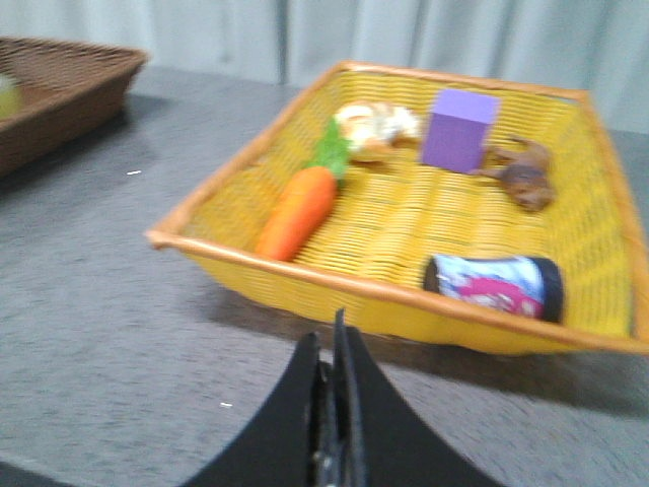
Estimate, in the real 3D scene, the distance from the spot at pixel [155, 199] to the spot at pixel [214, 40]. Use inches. Somewhere around 16 inches.
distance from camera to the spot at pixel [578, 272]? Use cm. Roughly 35 centimetres.
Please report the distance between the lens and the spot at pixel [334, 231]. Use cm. Approximately 42 centimetres.
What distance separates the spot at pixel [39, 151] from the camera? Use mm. Around 512 millimetres.
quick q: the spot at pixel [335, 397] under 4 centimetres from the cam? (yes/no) no
